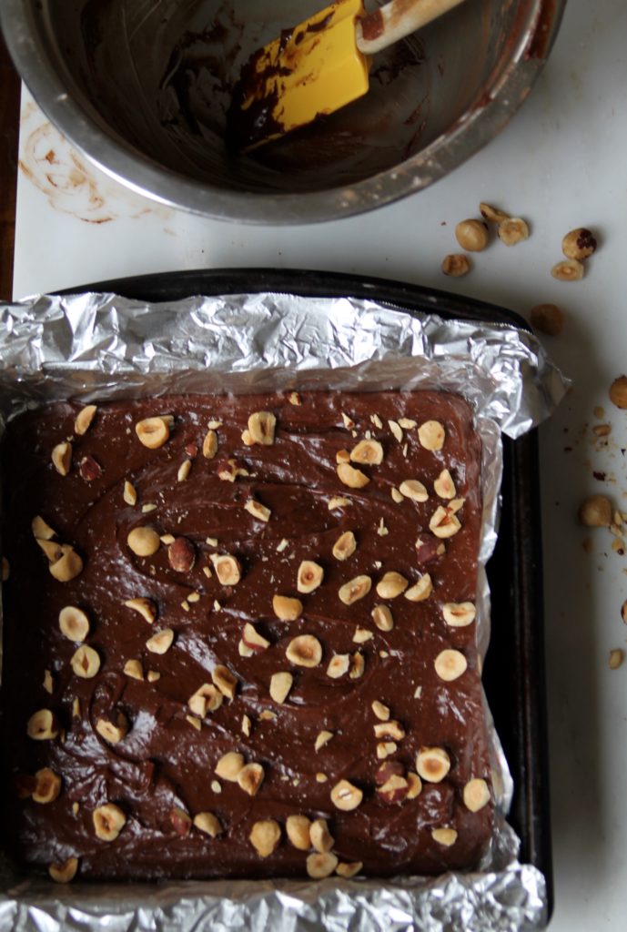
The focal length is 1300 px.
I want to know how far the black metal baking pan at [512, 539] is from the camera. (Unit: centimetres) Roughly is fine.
50

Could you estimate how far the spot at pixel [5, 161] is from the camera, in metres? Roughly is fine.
0.62

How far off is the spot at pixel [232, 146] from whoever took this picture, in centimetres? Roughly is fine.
53

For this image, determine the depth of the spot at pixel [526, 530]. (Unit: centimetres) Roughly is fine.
50

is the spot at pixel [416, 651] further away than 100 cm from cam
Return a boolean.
False

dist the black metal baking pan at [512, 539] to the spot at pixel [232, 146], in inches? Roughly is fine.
8

